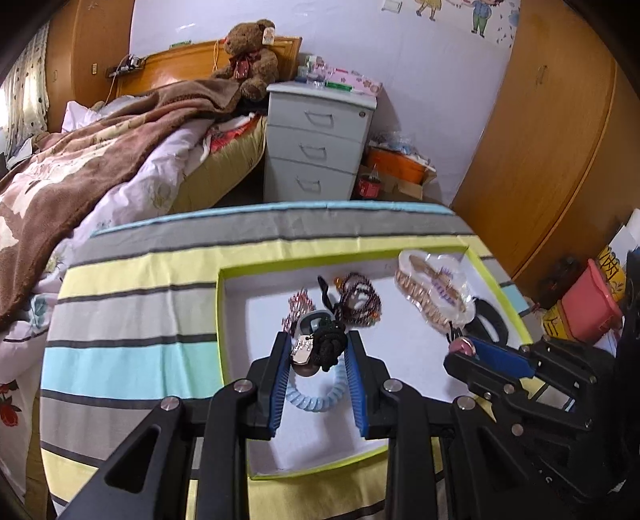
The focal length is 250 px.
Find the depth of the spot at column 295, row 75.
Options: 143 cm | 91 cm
91 cm
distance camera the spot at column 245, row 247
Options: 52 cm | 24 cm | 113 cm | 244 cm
24 cm
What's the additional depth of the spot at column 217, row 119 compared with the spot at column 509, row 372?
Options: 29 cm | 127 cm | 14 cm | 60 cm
60 cm
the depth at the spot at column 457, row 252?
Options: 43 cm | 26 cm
26 cm
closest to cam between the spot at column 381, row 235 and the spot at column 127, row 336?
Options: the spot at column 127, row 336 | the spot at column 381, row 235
the spot at column 127, row 336
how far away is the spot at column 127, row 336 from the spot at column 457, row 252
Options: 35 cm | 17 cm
35 cm
